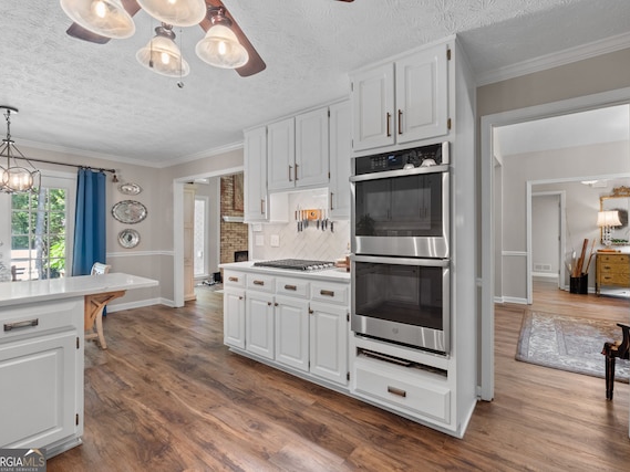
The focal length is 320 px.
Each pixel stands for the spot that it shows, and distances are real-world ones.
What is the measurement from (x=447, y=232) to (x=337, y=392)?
1574 mm

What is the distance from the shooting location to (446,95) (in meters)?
1.93

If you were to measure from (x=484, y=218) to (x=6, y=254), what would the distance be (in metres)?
5.60

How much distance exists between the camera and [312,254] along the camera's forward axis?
3517 millimetres

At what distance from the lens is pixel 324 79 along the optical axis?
2555mm

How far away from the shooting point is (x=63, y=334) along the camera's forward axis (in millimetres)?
1878

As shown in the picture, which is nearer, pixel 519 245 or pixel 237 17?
pixel 237 17

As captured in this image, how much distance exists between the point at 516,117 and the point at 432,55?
0.84 metres

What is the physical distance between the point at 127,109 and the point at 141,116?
0.61 ft

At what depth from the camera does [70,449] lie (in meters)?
1.98

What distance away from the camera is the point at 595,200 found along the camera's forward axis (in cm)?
656

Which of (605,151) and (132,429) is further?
(605,151)

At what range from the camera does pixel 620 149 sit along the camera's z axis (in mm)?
5007

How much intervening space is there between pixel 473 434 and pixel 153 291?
5.46 metres

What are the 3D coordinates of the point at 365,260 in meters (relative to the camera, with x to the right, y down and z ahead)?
(0.37, 0.17, 2.25)

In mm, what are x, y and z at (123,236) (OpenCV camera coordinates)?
(-3128, -3, 5397)

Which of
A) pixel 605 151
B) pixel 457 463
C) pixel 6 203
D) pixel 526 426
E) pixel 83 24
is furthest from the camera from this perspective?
pixel 605 151

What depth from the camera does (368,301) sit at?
89.6 inches

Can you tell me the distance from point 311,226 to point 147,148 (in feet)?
9.90

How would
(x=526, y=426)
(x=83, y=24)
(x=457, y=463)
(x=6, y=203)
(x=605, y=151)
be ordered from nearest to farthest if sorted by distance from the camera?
(x=83, y=24)
(x=457, y=463)
(x=526, y=426)
(x=6, y=203)
(x=605, y=151)

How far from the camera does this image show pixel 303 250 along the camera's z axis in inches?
141

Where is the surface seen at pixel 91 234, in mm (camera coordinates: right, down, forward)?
(-3295, -19, 4889)

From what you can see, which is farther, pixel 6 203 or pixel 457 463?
pixel 6 203
